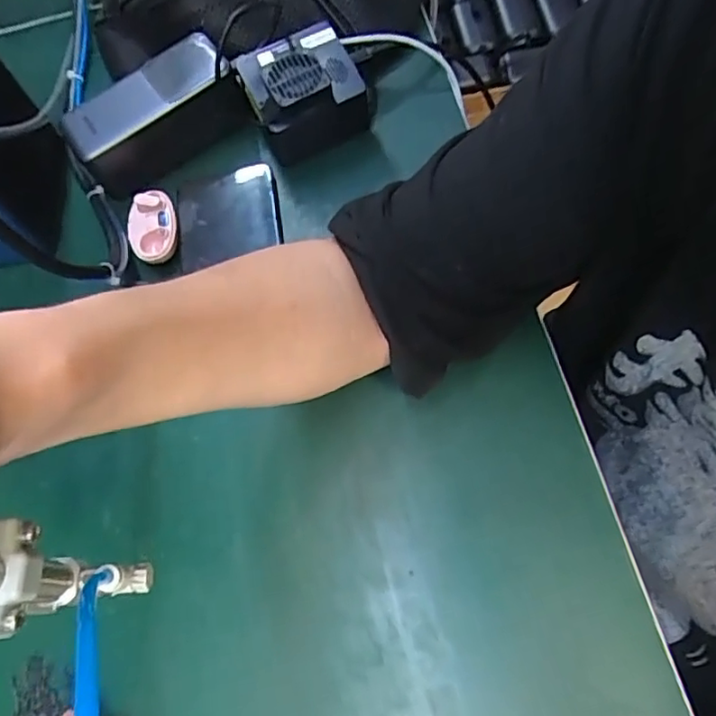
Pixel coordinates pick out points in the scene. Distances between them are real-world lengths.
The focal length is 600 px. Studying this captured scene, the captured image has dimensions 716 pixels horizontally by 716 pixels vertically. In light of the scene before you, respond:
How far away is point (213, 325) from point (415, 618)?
0.210m

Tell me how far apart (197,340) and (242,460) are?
148 millimetres

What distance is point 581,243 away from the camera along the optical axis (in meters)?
0.289

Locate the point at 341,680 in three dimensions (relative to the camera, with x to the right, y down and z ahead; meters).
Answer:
(-0.009, 0.173, 0.320)

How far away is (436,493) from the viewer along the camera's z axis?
34.9 centimetres

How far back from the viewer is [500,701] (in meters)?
0.311

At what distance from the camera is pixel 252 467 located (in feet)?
1.134

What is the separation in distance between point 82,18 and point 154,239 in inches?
9.50

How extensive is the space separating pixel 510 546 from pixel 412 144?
314 millimetres

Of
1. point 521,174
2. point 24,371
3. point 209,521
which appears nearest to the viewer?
point 24,371

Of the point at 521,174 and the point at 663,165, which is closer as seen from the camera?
the point at 663,165

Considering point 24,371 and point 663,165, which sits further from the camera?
point 663,165

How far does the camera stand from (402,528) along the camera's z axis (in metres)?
0.345

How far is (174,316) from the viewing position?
198 millimetres

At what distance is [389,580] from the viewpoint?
0.338m

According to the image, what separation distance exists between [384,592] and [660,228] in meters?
0.235

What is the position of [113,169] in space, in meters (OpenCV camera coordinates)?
(-0.183, -0.140, 0.444)

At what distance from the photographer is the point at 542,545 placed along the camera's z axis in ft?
1.108

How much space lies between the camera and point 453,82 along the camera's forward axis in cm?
48.6

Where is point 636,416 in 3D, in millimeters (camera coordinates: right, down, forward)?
(179, 37, 384)

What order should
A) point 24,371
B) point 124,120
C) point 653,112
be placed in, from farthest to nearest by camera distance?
point 124,120
point 653,112
point 24,371

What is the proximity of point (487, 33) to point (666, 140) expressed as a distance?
665 millimetres

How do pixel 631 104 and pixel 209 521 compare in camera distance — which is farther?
pixel 209 521
